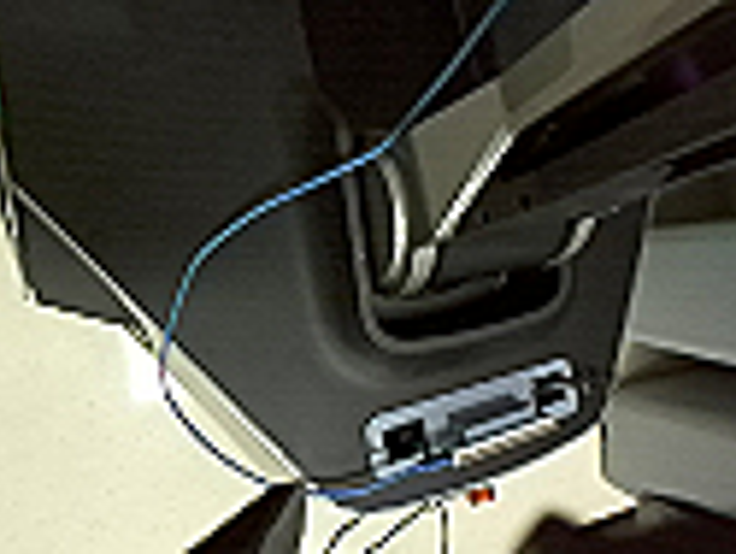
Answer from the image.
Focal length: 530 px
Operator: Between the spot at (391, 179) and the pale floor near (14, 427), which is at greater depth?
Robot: The pale floor near (14, 427)
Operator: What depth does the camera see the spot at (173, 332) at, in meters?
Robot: 0.384 m
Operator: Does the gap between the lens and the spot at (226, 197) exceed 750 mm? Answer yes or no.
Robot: No
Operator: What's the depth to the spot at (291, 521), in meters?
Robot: 0.110 m
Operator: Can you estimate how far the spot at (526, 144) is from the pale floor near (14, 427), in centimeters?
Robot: 67.8 cm
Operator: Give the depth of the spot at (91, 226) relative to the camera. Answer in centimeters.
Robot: 37.6 cm
